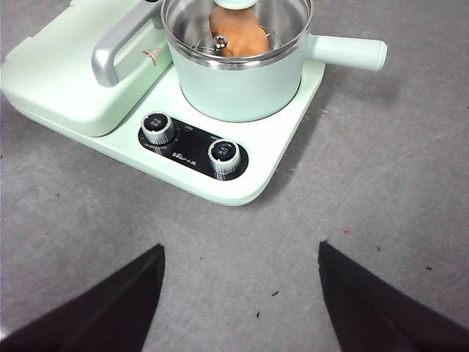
From the camera's view, to which side is the gripper displaced from the lid @ (x=49, y=82), left or right?
right
Sweeping the lid @ (x=49, y=82) closer to the orange-brown potato @ (x=239, y=26): fingers go on which side of the lid @ (x=49, y=82), right or left, in the camera view?
left
